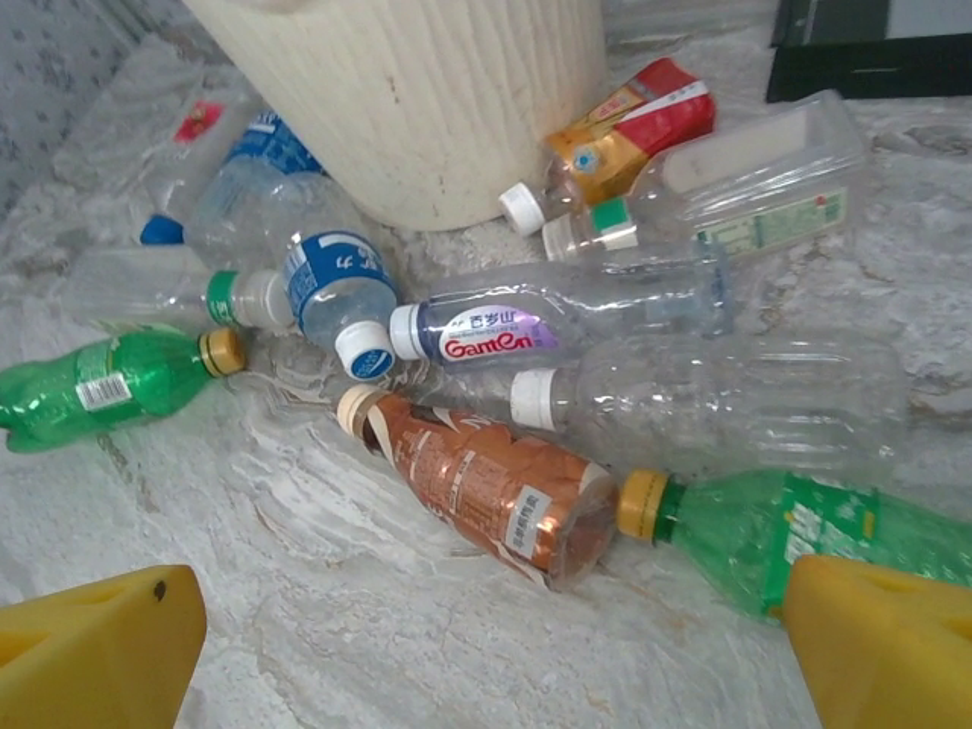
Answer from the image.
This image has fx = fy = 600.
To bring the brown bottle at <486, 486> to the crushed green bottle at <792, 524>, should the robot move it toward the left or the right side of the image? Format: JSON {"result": "right"}
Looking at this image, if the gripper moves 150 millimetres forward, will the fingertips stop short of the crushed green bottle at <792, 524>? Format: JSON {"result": false}
